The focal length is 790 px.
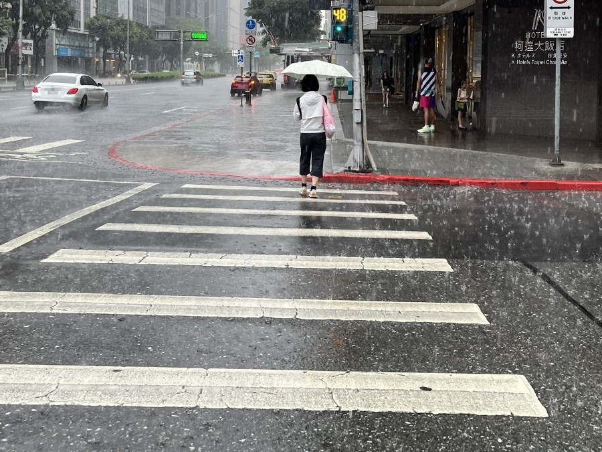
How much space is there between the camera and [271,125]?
84.1 feet

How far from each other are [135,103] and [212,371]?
34.5m

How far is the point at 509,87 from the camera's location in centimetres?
2143

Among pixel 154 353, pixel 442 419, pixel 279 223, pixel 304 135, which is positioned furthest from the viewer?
pixel 304 135

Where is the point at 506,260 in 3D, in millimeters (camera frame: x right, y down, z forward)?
(1975, 329, 7667)

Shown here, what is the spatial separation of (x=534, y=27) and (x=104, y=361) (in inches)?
741

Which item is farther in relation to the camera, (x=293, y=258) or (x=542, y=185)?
(x=542, y=185)

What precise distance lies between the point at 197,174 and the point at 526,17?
11.3 metres

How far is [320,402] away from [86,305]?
7.92 feet

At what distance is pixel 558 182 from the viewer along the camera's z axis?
13.1 meters

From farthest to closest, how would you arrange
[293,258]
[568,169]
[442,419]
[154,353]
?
[568,169] > [293,258] > [154,353] > [442,419]

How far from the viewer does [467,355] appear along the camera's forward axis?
4954 mm

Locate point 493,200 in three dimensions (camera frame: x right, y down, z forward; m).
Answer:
(2.83, -0.37, 11.71)

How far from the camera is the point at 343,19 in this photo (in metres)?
14.1

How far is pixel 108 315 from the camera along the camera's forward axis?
5588mm

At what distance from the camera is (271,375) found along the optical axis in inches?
178

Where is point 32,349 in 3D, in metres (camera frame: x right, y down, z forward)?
(-1.69, 0.77, 4.87)

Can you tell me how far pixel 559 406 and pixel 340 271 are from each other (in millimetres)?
3094

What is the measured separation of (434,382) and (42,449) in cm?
215

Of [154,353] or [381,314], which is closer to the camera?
[154,353]

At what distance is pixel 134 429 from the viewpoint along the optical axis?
377cm

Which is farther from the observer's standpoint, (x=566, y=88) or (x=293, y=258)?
(x=566, y=88)

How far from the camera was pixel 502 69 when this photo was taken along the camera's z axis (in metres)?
21.4
